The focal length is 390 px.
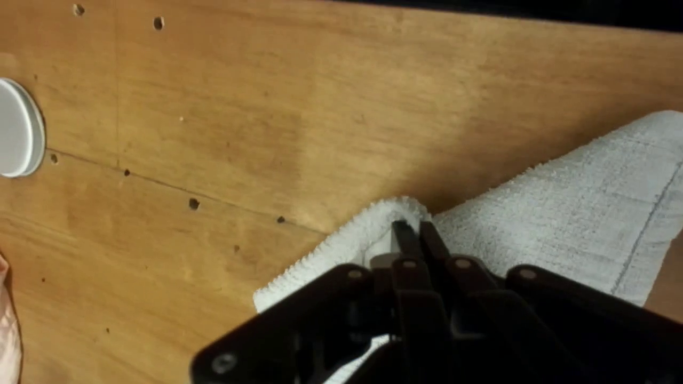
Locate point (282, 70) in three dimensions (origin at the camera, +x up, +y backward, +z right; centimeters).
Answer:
(7.9, -25.1, -3.9)

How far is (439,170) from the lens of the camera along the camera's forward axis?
22.7 cm

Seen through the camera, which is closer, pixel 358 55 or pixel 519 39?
pixel 519 39

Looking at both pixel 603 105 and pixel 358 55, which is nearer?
pixel 603 105

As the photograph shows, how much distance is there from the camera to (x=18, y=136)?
351 mm

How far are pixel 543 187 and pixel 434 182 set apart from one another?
62 millimetres

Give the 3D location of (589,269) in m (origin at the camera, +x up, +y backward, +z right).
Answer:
(-0.035, -0.181, 0.114)

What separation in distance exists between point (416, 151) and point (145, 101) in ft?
0.699

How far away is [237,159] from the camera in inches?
10.97

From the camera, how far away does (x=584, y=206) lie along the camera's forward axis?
6.97 inches

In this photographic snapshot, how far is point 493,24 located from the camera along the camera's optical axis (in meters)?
0.202

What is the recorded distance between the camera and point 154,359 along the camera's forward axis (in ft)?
1.173

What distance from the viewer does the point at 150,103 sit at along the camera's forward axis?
0.300 metres

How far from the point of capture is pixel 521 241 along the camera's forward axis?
7.33 inches

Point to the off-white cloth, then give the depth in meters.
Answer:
(581, 213), 0.178 meters

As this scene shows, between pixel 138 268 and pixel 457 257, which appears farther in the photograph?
pixel 138 268

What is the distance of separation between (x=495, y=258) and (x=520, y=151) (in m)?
0.061

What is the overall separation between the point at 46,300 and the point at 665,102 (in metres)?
0.531
